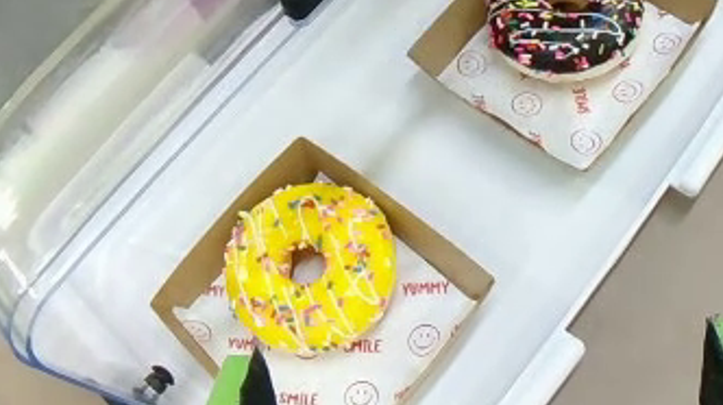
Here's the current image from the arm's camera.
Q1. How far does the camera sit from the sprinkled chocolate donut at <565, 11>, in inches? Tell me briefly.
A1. I'd estimate 17.8 inches.

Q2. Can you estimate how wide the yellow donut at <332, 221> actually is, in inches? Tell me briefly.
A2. Approximately 3.5 inches.

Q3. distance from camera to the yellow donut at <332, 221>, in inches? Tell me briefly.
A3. It's 16.1 inches away.

